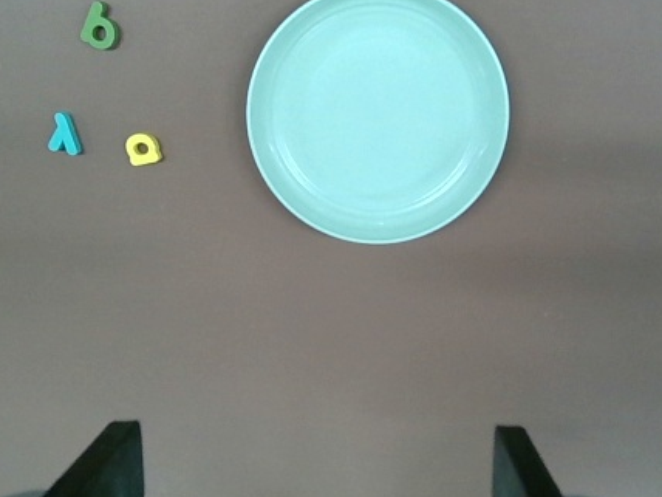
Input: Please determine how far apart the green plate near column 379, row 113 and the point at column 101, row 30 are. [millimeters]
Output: I'd say 225 millimeters.
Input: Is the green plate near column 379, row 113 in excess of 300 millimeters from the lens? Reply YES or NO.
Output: YES
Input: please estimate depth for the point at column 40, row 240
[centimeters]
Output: 53.4 centimeters or so.
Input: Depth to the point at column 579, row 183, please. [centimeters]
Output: Approximately 47.9 centimeters.
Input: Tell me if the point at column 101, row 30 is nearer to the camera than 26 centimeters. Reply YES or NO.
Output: NO
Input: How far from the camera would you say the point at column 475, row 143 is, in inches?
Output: Around 18.2 inches.
